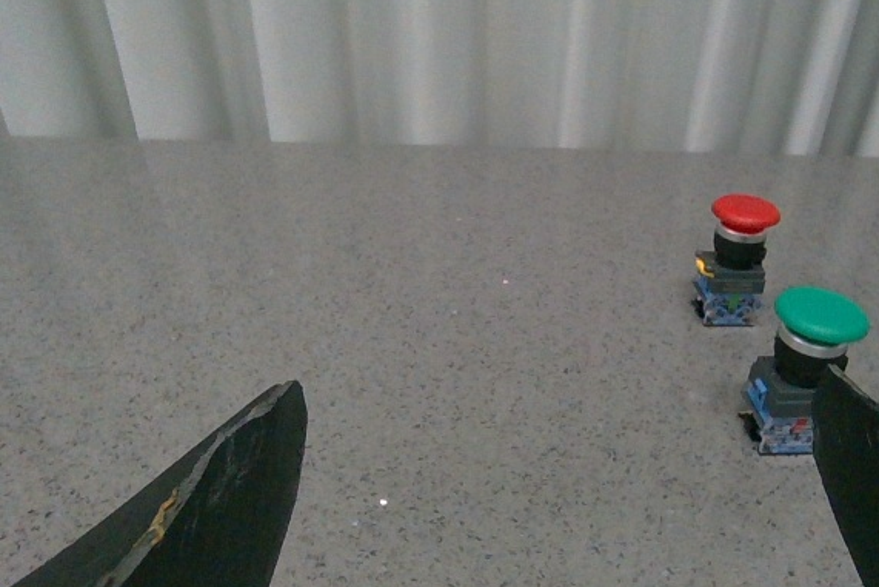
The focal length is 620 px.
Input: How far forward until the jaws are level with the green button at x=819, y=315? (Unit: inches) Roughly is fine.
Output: 6
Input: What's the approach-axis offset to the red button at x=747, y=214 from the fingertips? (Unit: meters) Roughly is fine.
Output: 0.24
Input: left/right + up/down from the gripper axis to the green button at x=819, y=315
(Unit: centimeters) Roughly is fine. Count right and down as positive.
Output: (+14, +8)
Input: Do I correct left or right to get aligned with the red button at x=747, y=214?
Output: right
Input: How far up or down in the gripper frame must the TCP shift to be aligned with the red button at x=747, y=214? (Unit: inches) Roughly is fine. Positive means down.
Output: +3
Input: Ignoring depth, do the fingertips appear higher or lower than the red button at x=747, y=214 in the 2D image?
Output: lower
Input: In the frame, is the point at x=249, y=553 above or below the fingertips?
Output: below
